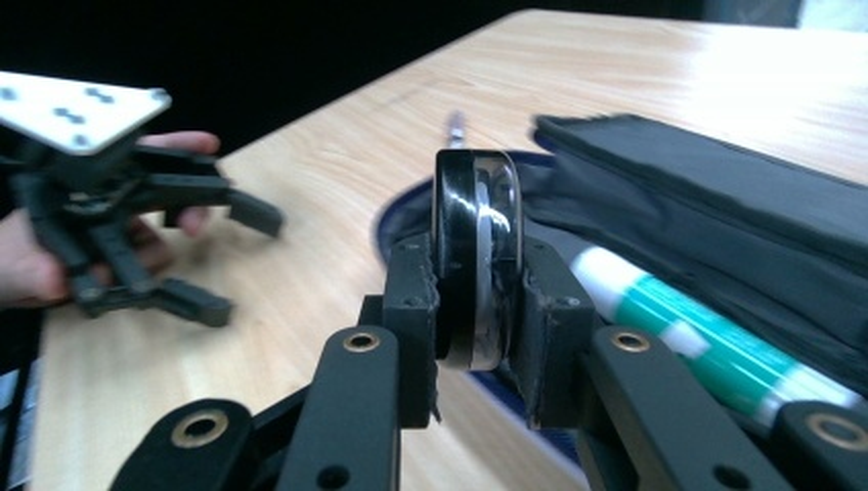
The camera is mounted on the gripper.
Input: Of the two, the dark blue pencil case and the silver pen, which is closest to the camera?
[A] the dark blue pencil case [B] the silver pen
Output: A
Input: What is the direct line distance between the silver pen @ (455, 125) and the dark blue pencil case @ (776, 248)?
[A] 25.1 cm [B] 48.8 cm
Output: A
